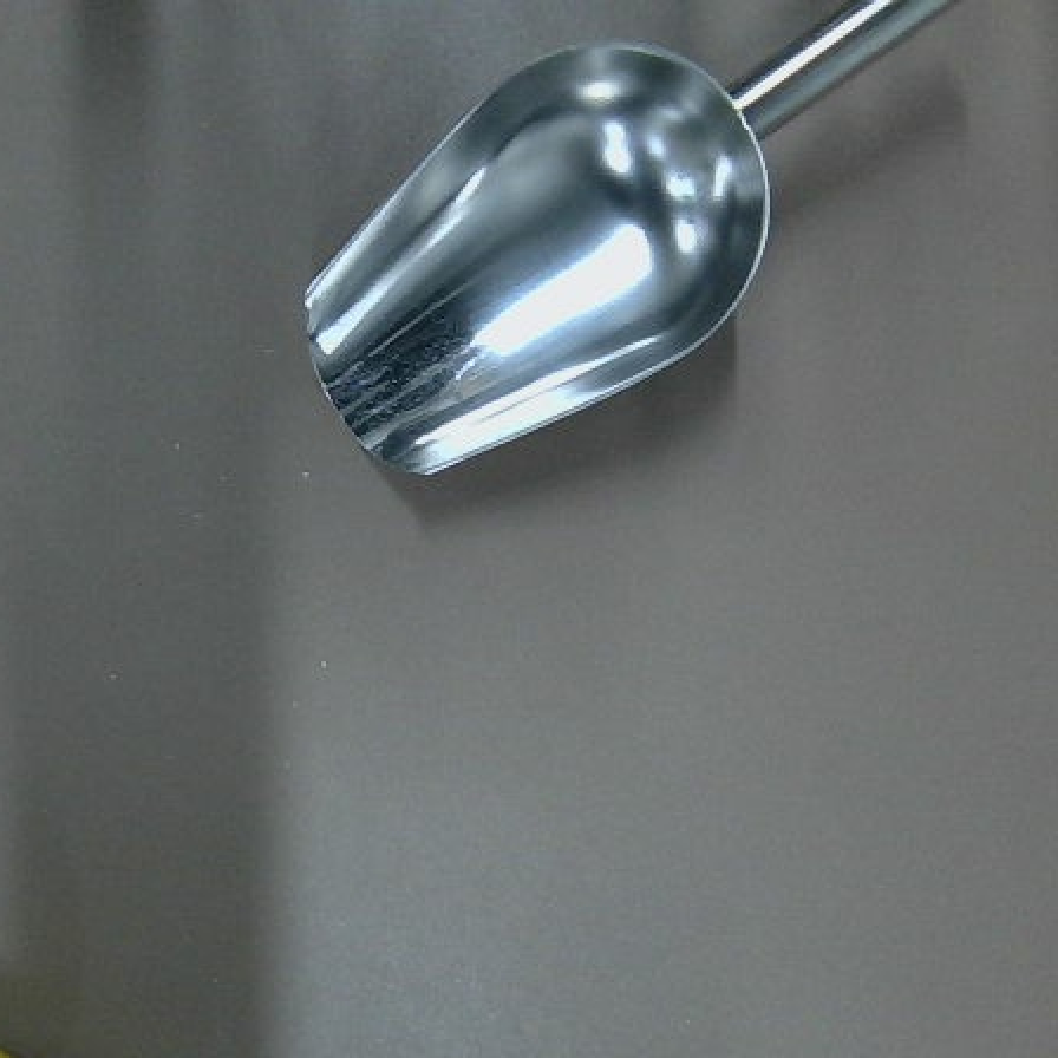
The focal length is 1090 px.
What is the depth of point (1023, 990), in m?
0.362
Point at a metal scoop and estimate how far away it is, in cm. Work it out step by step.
Position in the image: (556, 249)
Opposite edges: (517, 73), (736, 308)
Size in the image = sqrt((736 - 517)^2 + (308 - 73)^2) = 321 px
True size ≈ 9.5 cm
Depth = focal length * true size / size in the image = 1090 * 9.5 / 321 = 32.3 cm
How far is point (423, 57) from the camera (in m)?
0.359
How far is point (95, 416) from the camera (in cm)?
36.3
